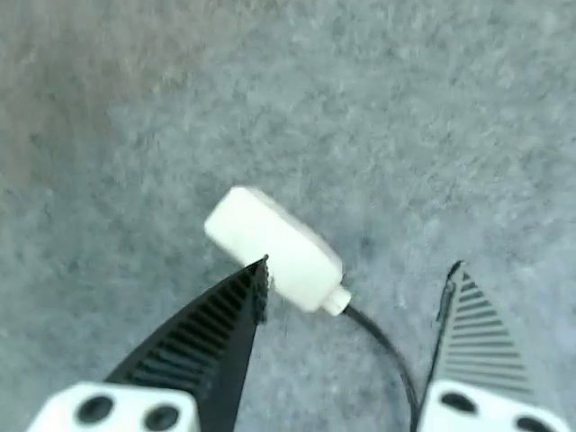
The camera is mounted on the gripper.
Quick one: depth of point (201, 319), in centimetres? 10.2 centimetres
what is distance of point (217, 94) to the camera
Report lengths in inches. 6.7 inches
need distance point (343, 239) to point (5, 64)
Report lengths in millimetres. 184 millimetres
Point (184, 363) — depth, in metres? 0.088 metres
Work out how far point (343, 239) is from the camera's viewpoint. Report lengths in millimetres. 160 millimetres
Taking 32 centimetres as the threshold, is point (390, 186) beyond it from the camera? No
